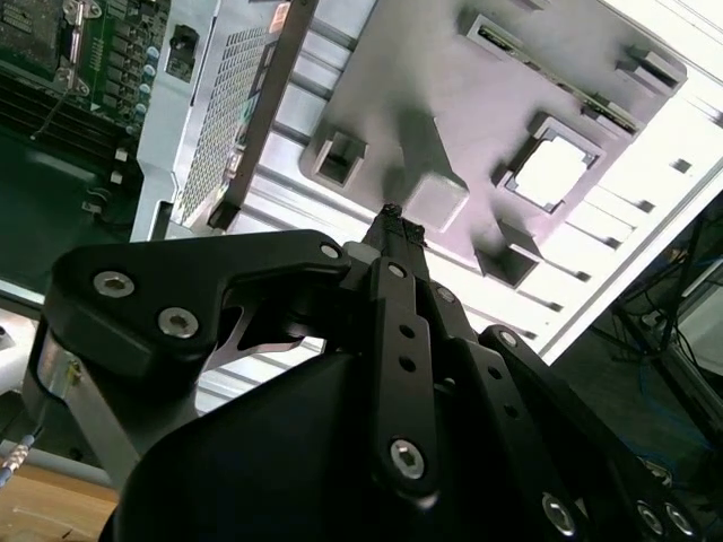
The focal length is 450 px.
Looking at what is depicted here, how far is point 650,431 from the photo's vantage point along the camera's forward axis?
171.5cm

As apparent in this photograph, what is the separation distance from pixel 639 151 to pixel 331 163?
0.24 m

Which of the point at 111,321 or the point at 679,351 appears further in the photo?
the point at 679,351

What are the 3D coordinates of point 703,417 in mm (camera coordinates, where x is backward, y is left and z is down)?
(-958, -744, 322)

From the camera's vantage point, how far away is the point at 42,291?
0.24 m

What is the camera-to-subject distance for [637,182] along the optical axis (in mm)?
366

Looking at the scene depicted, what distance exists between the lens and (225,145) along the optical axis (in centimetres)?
28.6

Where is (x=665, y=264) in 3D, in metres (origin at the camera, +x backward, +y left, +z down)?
(-1.296, -0.895, -0.012)

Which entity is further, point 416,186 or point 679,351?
point 679,351

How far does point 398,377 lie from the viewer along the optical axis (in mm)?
79

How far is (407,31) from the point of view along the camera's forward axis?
1.016 feet

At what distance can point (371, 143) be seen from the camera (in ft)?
1.16

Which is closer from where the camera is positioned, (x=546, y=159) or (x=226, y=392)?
(x=546, y=159)

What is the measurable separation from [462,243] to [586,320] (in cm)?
15.9

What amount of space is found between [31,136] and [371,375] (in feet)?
1.26

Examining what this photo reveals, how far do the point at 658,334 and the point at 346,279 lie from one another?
1331 mm

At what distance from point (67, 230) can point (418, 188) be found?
239 mm

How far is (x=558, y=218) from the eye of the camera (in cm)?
38.0

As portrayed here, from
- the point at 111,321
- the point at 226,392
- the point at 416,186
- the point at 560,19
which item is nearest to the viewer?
the point at 111,321

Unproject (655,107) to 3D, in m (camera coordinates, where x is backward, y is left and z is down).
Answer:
(-0.329, -0.220, -0.120)

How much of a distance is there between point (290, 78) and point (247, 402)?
1.030 ft

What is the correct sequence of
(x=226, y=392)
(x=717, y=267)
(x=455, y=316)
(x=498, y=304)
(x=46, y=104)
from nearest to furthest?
(x=455, y=316) → (x=46, y=104) → (x=498, y=304) → (x=226, y=392) → (x=717, y=267)

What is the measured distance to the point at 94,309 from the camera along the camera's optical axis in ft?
0.22
